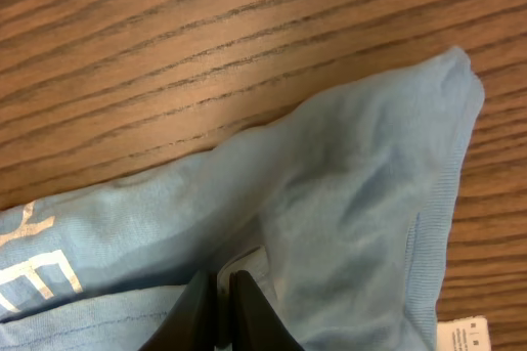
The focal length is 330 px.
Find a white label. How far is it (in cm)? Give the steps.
Position in the image: (463, 335)
Edges: (437, 333), (488, 333)
Apparent size = 488 - 437 = 51 px
Real size ≈ 2.2 cm
Depth = focal length × real size / apparent size = 330 × 2.2 / 51 = 14.2 cm
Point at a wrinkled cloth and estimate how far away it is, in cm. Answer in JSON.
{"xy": [314, 201], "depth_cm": 12.6}
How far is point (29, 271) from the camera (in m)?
0.13
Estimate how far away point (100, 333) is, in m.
0.14
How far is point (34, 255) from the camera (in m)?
0.12
